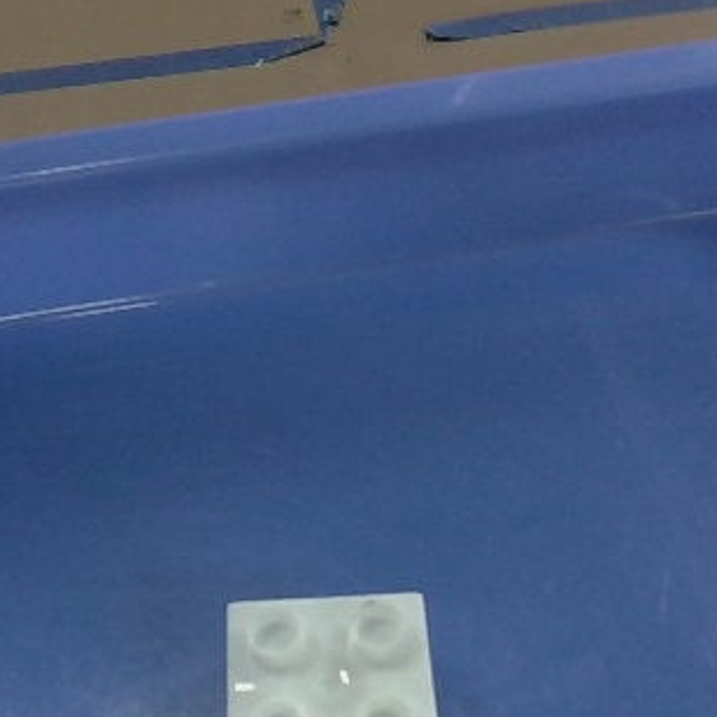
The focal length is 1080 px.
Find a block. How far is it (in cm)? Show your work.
Pixel: (331, 706)
Edges: (229, 691), (431, 691)
Size in pixels = 431 - 229 = 202 px
Actual size ≈ 3.1 cm
Distance from the camera = focal length · actual size / size in pixels = 1080 · 3.1 / 202 = 16.6 cm
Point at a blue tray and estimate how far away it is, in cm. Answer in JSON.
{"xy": [601, 355], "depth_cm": 22.7}
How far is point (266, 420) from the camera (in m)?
0.22
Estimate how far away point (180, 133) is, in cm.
22.9
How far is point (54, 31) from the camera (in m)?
0.31
